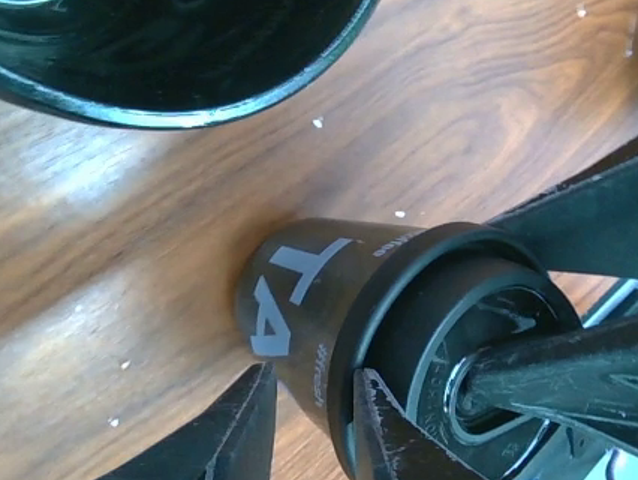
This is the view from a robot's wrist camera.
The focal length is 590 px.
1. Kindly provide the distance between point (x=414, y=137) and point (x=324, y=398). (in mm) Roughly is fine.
150 millimeters
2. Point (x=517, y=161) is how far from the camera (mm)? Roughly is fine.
322 millimeters
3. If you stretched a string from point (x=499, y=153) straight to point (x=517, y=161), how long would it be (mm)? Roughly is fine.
18 millimeters
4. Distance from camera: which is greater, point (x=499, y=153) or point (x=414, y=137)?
point (x=499, y=153)
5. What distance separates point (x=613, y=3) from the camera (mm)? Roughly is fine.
344 millimeters
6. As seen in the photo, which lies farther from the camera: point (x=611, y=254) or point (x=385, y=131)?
point (x=385, y=131)
